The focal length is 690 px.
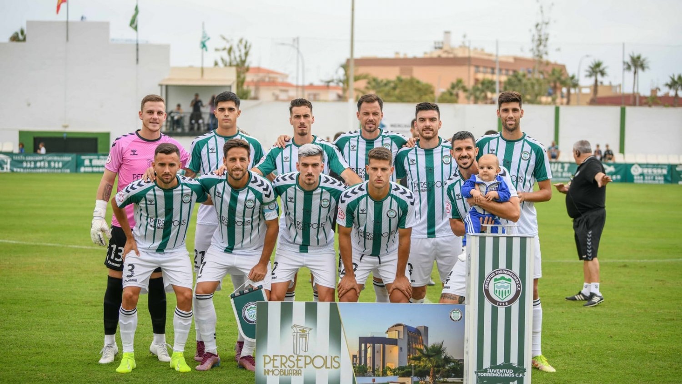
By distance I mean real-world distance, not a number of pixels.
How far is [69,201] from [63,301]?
1375 cm

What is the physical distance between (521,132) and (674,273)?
6.11 m

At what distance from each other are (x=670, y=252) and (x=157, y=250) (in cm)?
1093

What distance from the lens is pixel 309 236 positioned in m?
6.09

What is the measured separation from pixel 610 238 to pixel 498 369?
455 inches

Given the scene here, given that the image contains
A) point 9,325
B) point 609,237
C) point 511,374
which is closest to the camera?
point 511,374

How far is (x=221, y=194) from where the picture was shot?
19.5ft

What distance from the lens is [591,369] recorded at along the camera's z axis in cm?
593

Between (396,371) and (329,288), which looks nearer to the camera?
(396,371)

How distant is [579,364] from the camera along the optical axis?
20.0 feet

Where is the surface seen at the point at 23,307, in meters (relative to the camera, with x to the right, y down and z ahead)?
(-3.59, 1.31, 7.75)

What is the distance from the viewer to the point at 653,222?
1855cm

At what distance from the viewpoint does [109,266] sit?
6.20 m

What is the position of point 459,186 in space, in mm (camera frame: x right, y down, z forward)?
(1052, -50, 6082)

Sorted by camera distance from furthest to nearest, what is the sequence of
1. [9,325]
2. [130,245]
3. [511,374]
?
1. [9,325]
2. [130,245]
3. [511,374]

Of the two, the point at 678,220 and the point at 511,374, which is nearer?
the point at 511,374

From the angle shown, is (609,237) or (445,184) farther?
(609,237)

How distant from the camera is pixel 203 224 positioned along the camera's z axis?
648 centimetres

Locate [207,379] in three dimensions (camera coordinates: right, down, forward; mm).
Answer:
(-1084, 1519, 5547)

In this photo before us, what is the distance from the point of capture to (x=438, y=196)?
6625 mm

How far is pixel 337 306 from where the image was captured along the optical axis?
198 inches

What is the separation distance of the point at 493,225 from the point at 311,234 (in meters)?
1.80

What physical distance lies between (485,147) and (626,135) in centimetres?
4473
